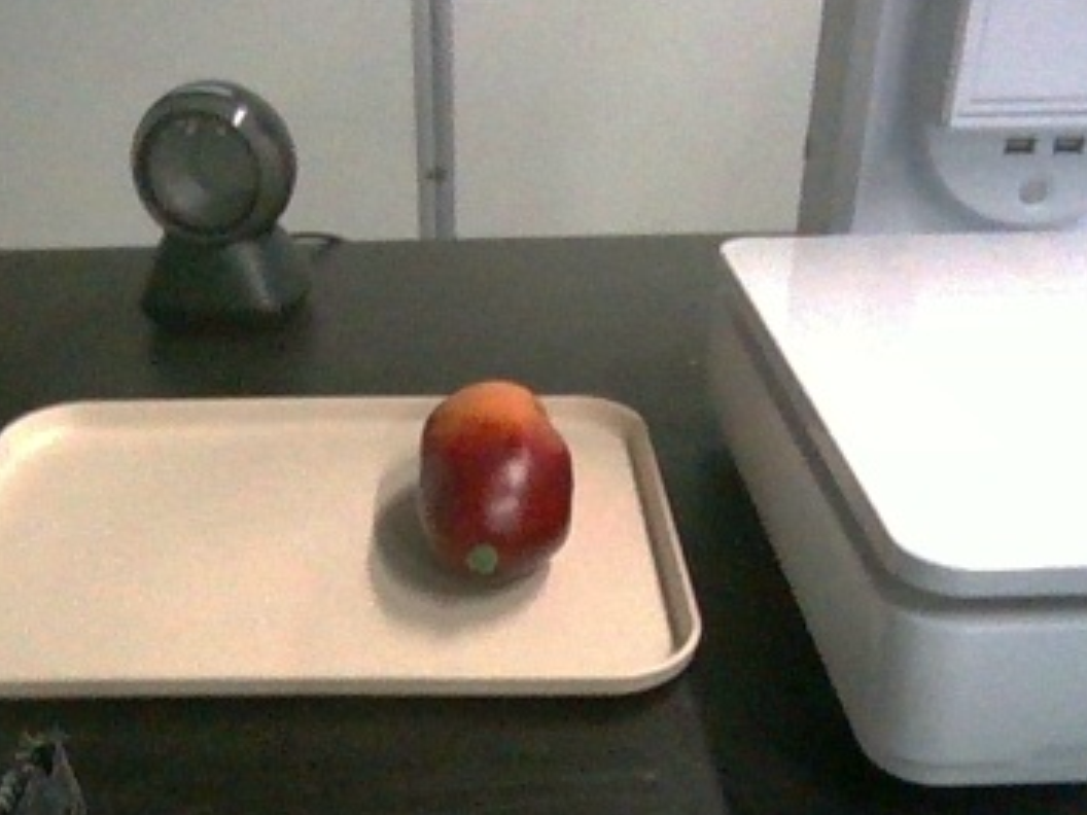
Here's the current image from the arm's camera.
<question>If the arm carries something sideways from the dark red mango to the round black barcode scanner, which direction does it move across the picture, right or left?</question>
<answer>Left</answer>
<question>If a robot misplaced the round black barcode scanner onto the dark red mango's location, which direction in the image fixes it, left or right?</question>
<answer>Left</answer>
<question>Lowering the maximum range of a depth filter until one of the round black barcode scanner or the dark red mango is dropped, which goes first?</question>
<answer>The round black barcode scanner</answer>
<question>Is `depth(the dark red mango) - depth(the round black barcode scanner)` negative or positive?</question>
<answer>Negative</answer>
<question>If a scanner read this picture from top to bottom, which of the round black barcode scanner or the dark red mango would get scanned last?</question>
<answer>The dark red mango</answer>
